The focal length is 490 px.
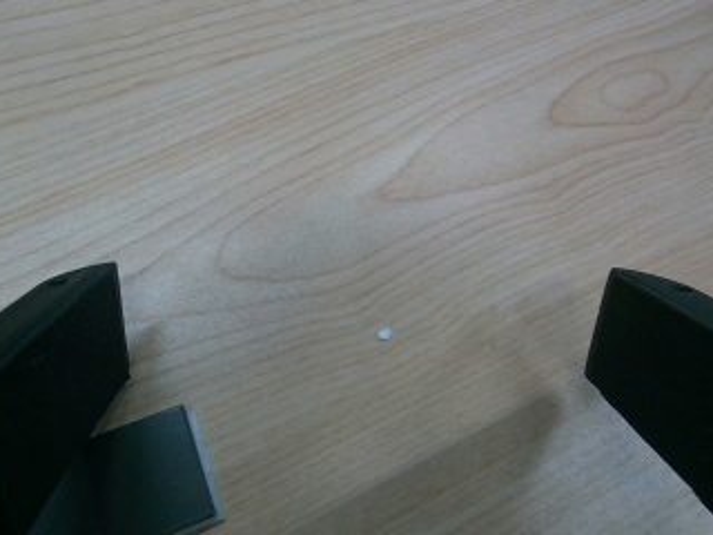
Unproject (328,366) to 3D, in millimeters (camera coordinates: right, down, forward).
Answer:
(-6, 21, 102)

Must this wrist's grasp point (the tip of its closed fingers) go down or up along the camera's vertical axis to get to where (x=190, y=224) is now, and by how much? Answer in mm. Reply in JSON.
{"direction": "up", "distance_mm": 18}

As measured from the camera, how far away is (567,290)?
0.388 ft

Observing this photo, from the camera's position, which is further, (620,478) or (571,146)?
(571,146)

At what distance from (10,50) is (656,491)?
18.7cm

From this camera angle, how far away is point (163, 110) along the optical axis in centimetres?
12.2

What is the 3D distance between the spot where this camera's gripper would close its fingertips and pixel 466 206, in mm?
38

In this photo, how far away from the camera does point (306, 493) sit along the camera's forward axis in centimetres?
9.1

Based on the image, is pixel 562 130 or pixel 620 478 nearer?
pixel 620 478

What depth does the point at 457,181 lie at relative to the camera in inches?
4.97

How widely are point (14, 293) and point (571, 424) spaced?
0.122 m

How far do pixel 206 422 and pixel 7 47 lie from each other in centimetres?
11.6

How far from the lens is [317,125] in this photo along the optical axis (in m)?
0.127

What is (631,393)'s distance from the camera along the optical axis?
0.085 m

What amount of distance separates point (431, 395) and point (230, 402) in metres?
0.041

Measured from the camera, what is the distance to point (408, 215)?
4.73 inches

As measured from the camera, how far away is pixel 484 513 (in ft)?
0.312

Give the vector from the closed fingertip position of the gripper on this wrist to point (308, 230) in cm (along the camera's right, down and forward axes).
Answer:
(-1.0, -1.6, 0.0)

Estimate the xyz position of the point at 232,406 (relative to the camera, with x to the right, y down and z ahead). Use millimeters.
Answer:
(-25, 28, 95)

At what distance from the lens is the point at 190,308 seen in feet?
0.335

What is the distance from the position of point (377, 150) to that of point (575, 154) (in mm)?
55

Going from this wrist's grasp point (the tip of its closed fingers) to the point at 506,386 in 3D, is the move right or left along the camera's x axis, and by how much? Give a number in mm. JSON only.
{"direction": "right", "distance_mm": 33}

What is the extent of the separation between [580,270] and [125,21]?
0.140m

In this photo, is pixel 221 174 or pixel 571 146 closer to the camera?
pixel 221 174

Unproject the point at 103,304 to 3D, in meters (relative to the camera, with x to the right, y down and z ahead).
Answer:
(-0.041, 0.006, 0.075)
